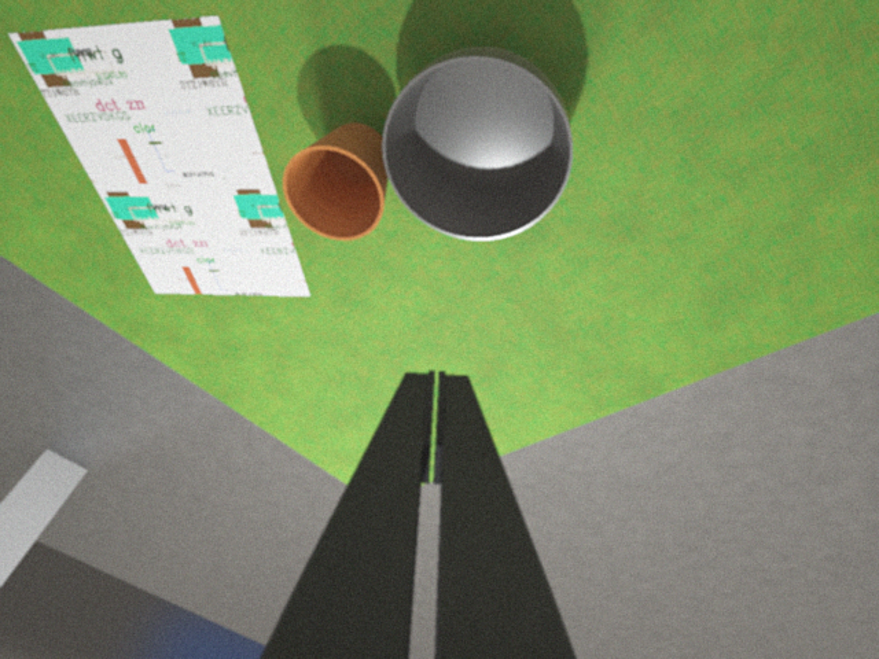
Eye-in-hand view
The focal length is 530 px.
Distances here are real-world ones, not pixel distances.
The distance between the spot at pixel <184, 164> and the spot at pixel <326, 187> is 16.4 centimeters.
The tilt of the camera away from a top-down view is 43°.
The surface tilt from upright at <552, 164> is 17°.
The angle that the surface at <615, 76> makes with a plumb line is 90°.
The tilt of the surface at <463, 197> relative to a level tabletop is 68°.
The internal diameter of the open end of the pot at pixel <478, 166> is 14.5 centimeters.
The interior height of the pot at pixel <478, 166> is 6.3 centimeters.
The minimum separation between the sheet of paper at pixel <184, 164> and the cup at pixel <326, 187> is 6.6 centimeters.
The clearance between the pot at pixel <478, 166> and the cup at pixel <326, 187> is 0.6 centimeters.
